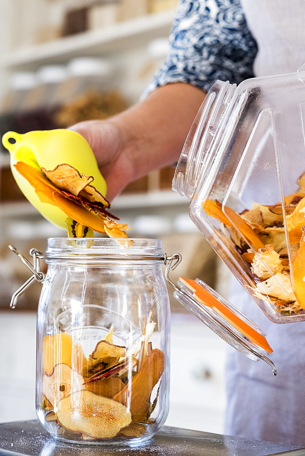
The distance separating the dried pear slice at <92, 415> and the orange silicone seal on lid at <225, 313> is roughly 13.2 centimeters.
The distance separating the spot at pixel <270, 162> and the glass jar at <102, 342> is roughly 19.5 centimeters.
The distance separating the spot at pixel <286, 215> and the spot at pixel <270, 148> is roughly 5.8 centimeters.
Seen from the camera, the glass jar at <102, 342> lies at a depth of 63.9 centimeters.
